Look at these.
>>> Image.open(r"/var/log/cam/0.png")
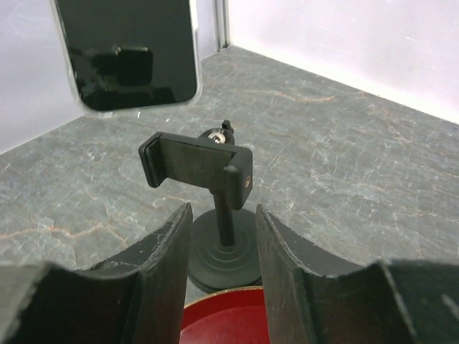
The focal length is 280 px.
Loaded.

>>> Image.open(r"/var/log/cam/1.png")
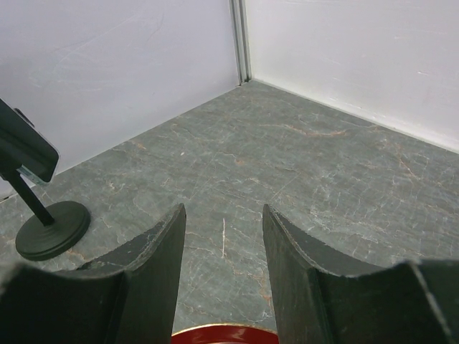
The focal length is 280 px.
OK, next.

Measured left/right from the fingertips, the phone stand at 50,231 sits 28 centimeters left.
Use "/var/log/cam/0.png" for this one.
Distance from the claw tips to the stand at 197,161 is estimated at 5 centimeters.
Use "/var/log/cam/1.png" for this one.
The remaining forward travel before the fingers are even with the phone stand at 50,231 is 13 centimeters.
